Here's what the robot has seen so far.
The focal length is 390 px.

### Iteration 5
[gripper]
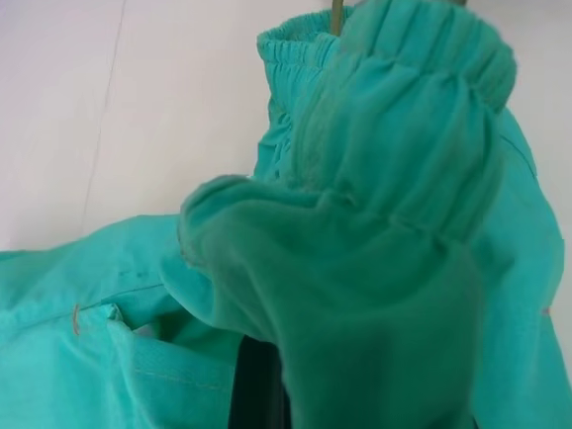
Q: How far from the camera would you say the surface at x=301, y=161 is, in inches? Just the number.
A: 3.1

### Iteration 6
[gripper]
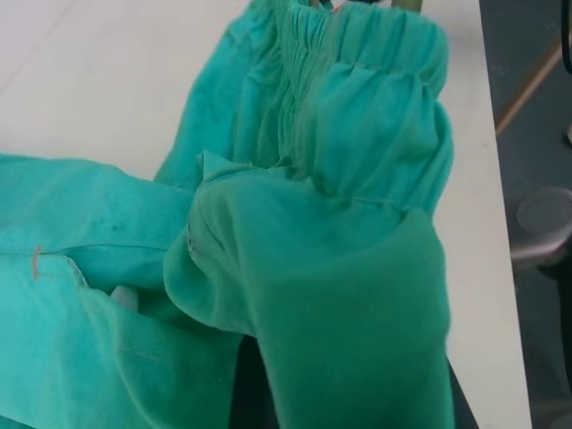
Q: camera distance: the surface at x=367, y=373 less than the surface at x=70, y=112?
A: Yes.
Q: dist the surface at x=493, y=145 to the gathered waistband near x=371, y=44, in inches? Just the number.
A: 10.4
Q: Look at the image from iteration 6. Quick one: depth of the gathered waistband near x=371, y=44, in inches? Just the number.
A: 2.9
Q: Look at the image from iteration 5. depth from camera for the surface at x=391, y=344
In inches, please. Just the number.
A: 2.5
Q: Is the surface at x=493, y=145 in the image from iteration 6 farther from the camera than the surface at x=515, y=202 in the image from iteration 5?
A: Yes.
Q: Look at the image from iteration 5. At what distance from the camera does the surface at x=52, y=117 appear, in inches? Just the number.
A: 12.8
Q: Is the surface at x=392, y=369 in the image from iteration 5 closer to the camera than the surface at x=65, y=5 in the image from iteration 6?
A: Yes.
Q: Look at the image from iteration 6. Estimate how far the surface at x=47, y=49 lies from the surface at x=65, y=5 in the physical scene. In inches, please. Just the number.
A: 2.3
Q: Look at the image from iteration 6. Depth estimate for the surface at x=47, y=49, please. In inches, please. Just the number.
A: 12.3
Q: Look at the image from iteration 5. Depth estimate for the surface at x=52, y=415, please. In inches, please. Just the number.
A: 5.5
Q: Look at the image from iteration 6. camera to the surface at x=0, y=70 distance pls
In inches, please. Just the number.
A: 11.7
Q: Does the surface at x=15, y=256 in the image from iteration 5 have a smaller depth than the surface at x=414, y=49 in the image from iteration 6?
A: No.
